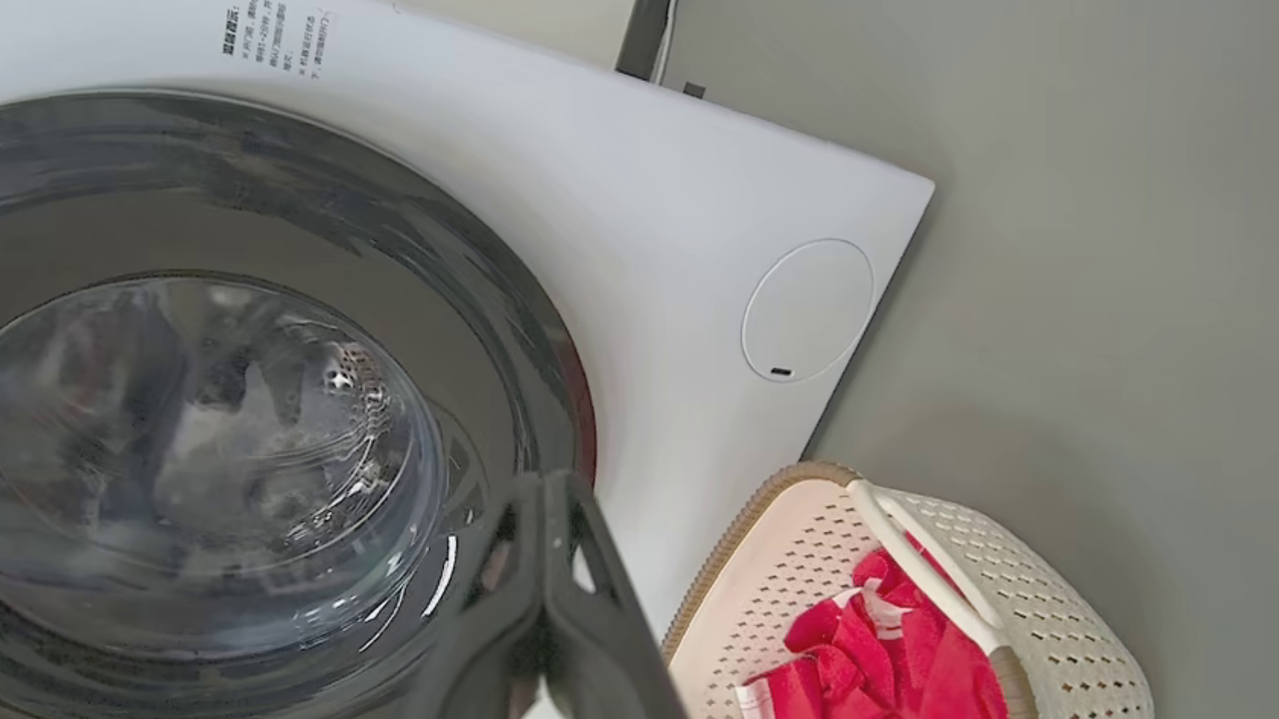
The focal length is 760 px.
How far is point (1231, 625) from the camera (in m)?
0.361
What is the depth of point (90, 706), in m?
0.514
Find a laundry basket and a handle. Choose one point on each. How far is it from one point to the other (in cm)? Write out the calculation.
Laundry basket: at (815, 516), depth ≈ 49.6 cm
Handle: at (971, 614), depth ≈ 34.1 cm
Offset across the image ≈ 3.0 cm
Depth offset = 49.6 − 34.1 = 15.5 cm
Distance = √(offset across the image² + depth offset²) = √(3.0² + 15.5²) = 15.8 cm
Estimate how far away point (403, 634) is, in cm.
54.9
